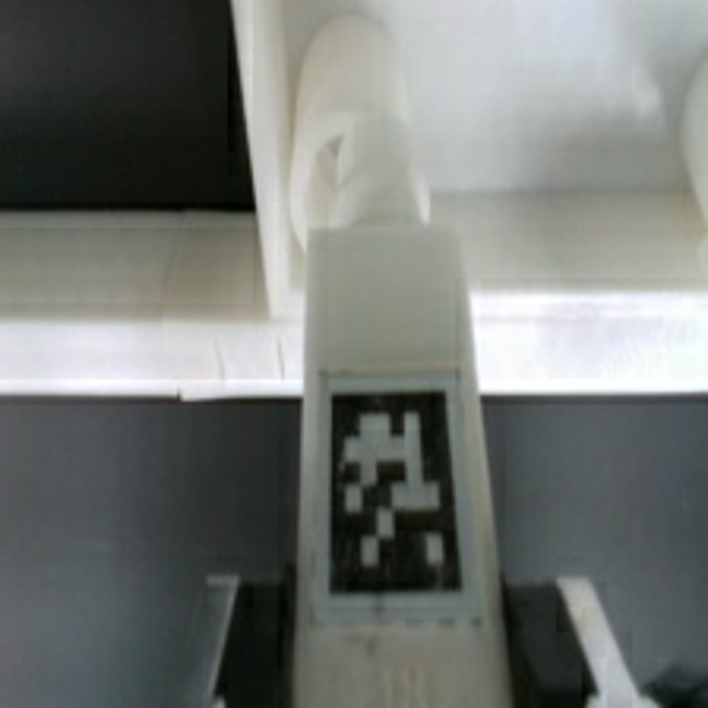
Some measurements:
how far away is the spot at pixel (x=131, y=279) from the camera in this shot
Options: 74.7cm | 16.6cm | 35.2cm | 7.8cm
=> 16.6cm
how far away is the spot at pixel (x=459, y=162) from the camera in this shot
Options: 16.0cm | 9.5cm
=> 16.0cm
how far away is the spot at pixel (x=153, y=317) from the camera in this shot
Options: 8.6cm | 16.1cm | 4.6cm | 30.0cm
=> 16.1cm
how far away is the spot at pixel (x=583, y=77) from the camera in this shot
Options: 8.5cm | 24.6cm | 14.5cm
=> 14.5cm
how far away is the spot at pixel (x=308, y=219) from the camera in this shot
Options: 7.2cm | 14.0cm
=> 14.0cm
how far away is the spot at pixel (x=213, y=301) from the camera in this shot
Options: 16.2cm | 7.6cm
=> 16.2cm
